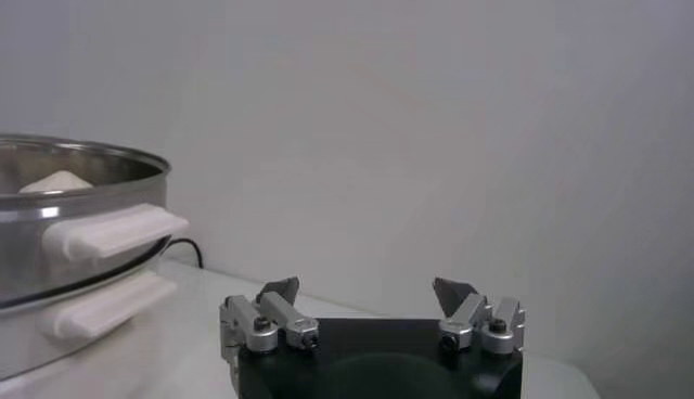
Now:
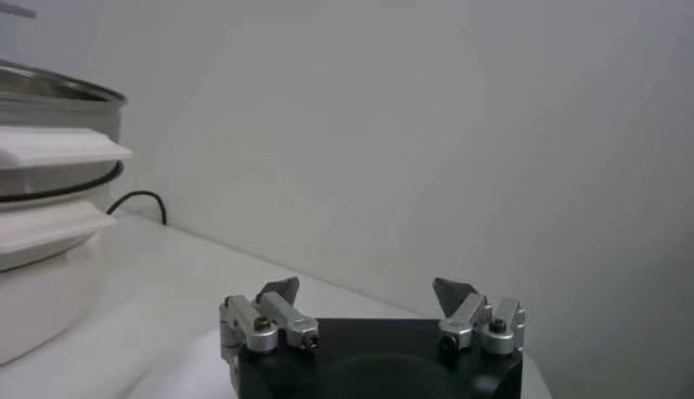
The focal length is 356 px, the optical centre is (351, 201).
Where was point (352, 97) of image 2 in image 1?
[377, 133]
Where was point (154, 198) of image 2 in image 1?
[191, 245]
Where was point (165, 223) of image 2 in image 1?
[201, 267]
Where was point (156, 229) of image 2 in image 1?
[192, 272]
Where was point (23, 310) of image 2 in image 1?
[99, 380]
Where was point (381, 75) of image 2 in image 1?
[403, 110]
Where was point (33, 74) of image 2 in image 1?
[82, 146]
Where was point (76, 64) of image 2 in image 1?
[108, 123]
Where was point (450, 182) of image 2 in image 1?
[481, 208]
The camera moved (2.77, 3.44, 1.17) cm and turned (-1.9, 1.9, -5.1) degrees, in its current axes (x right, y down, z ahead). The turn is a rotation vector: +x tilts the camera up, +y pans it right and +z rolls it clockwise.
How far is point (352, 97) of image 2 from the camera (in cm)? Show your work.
Same point in image 1: (377, 133)
Lens distortion: small
With the camera's turn undone = (377, 133) rotated by (1.9, -1.9, 5.1) degrees = (372, 123)
Parallax in y = 123 - 97 = 26 px
Pixels from centre = 123 - 201 = -78 px
Depth = (focal length * move down - pixels from centre * move ahead) / parallax = (356 * 3.44 - (-78) * 1.17) / 26 = (1224.64 - (-91.26)) / 26 = 1315.9 / 26 = 50.6 cm
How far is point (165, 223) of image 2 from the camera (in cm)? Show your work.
Same point in image 1: (201, 267)
Lens distortion: small
With the camera's turn undone = (201, 267) rotated by (1.9, -1.9, 5.1) degrees = (183, 242)
Parallax in y = 242 - 223 = 19 px
Pixels from centre = 242 - 201 = 41 px
Depth = (focal length * move down - pixels from centre * move ahead) / parallax = (356 * 3.44 - 41 * 1.17) / 19 = (1224.64 - 47.97) / 19 = 1176.67 / 19 = 61.9 cm
